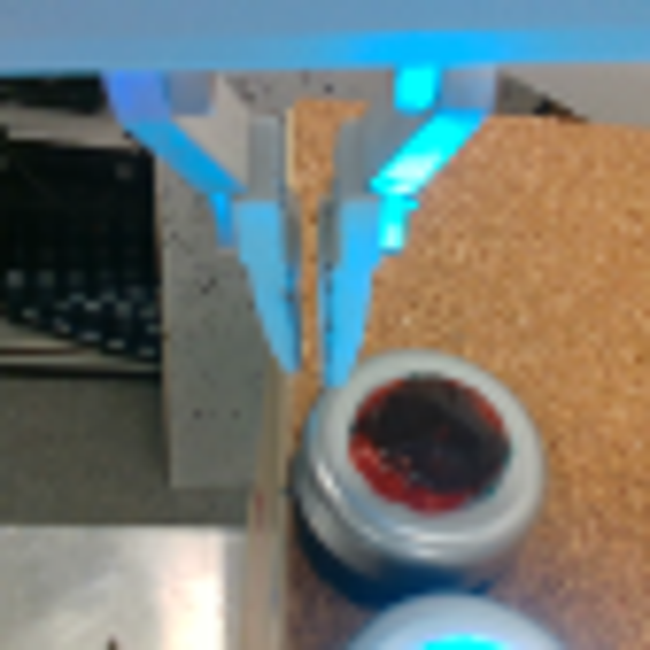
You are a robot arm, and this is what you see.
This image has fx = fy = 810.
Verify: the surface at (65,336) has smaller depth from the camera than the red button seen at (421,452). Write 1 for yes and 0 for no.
0
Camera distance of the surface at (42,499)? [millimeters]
about 1612 mm
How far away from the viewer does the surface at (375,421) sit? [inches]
about 8.7 in
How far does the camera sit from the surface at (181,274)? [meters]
about 1.264 m
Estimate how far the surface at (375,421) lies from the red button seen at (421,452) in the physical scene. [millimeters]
about 15 mm
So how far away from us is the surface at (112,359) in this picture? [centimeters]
about 180.0 cm
